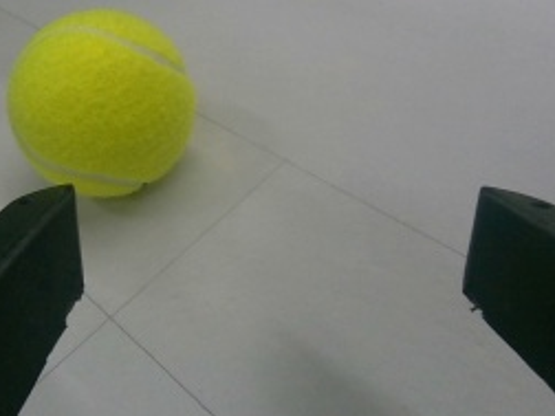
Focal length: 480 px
Q1. To grasp the fuzzy yellow-green tennis ball at pixel (x=100, y=89), what opening width is needed in cm? Answer in JSON.
A1. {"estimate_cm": 6.0}

Q2. How far back from the lens is the fuzzy yellow-green tennis ball at pixel (x=100, y=89) in cm? Answer in JSON.
A2. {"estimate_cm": 14.9}

